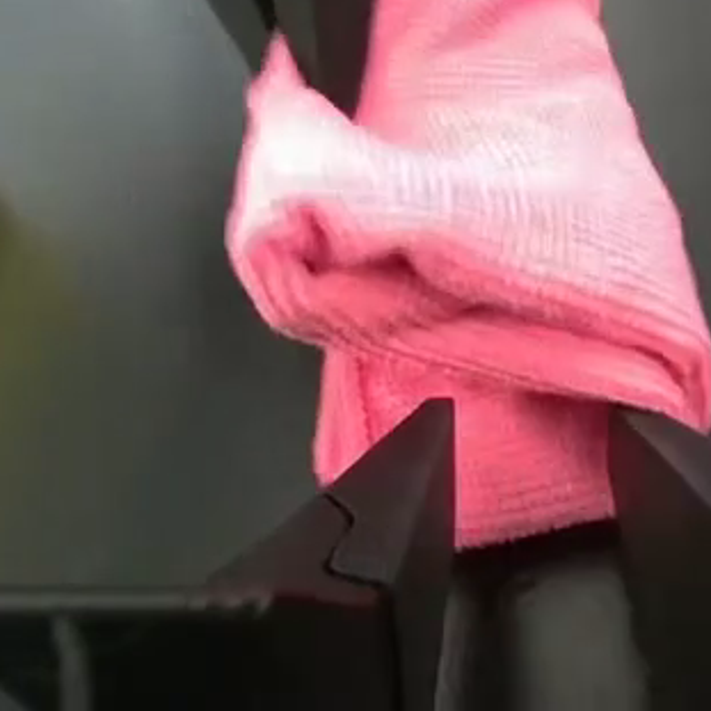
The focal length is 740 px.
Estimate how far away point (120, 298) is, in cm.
17.5
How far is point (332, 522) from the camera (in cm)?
6.8
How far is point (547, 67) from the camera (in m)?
0.145
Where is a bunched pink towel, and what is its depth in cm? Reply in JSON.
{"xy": [508, 488], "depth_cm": 11.7}
